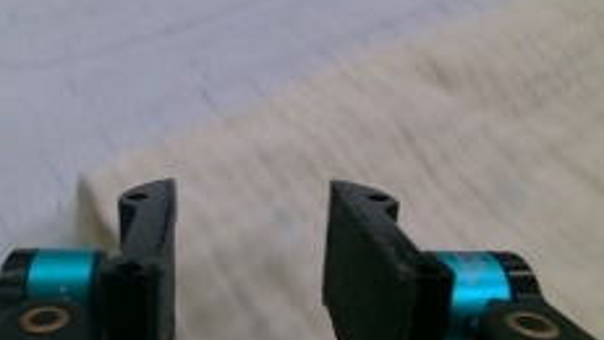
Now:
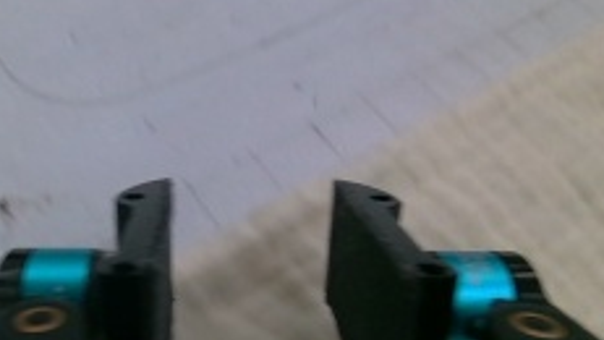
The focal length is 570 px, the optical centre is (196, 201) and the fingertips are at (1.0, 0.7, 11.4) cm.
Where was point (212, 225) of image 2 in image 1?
[117, 158]
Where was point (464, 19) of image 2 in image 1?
[328, 23]
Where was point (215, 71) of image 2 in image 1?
[126, 48]
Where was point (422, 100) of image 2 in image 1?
[289, 78]
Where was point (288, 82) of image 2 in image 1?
[185, 59]
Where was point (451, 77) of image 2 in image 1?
[313, 63]
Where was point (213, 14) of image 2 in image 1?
[127, 6]
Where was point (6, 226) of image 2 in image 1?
out of view
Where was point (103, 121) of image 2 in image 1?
[32, 79]
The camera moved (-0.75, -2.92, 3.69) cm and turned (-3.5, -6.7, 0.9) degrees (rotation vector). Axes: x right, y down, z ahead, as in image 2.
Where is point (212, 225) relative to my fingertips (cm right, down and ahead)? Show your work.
Same point in image 1: (117, 158)
Lens distortion: small
Without the rotation = (117, 158) rotated by (3.5, 6.7, -0.9) degrees = (183, 124)
Parallax in y = 124 − 225 = -101 px
Pixels from centre = 124 − 201 = -77 px
Depth = (focal length × move down − pixels from centre × move ahead) / parallax = (570 × (-2.92) − (-77) × 3.69) / (-101) = (-1664.4 − (-284.13)) / (-101) = -1380.27 / (-101) = 13.7 cm
Right of the camera = (x − centre x) × depth / focal length = (212 − 196) × 13.7 / 570 = 0.4 cm
Down from the camera = (y − centre y) × depth / focal length = (225 − 201) × 13.7 / 570 = 0.6 cm
Offset = (right, down, depth) − fingertips = (0.4, 0.6, 13.7) − (1.0, 0.7, 11.4) = (-0.6, -0.1, 2.3) cm
Between the fingers? no
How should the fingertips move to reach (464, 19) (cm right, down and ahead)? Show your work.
Same point in image 1: (328, 23)
Lens distortion: small
Without the rotation = (328, 23) rotated by (3.5, 6.7, -0.9) degrees = (401, -26)
Parallax in x = 401 − 464 = -63 px
Pixels from centre = 401 − 196 = 205 px
Depth = (focal length × move right − pixels from centre × move ahead) / parallax = (570 × (-0.75) − 205 × 3.69) / (-63) = (-427.5 − 756.45) / (-63) = -1183.95 / (-63) = 18.8 cm
Right of the camera = (x − centre x) × depth / focal length = (464 − 196) × 18.8 / 570 = 8.8 cm
Down from the camera = (y − centre y) × depth / focal length = (19 − 201) × 18.8 / 570 = -6.0 cm
Offset = (right, down, depth) − fingertips = (8.8, -6.0, 18.8) − (1.0, 0.7, 11.4) = (7.8, -6.7, 7.4) cm
Between the fingers? no
